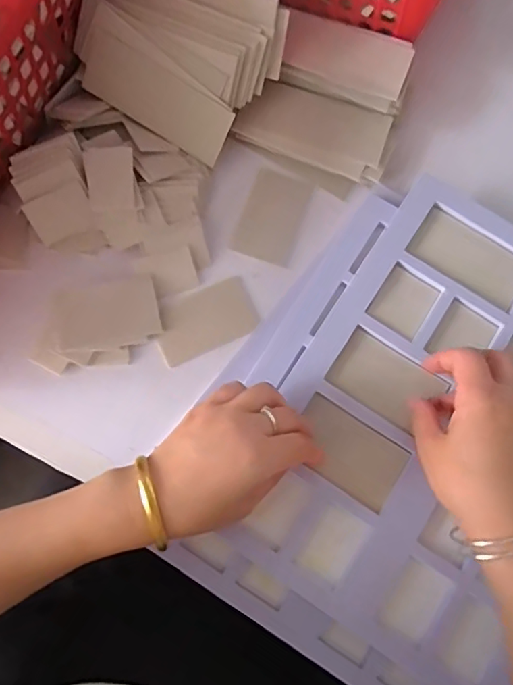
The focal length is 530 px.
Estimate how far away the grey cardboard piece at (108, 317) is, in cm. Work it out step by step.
Edges: (55, 327), (157, 304)
Real size ~ 9.3 cm
Size in the image = sqrt((157 - 55)**2 + (327 - 304)**2) = 105 px
Depth = focal length * real size / size in the image = 530 * 9.3 / 105 = 46.9 cm
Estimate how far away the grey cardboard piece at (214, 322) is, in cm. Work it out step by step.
Edges: (157, 341), (251, 299)
Real size ~ 9.0 cm
Size in the image = sqrt((251 - 157)**2 + (341 - 299)**2) = 103 px
Depth = focal length * real size / size in the image = 530 * 9.0 / 103 = 46.3 cm
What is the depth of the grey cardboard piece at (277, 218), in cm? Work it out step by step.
Edges: (287, 176), (257, 259)
Real size ~ 8.3 cm
Size in the image = sqrt((287 - 257)**2 + (259 - 176)**2) = 88 px
Depth = focal length * real size / size in the image = 530 * 8.3 / 88 = 50.0 cm
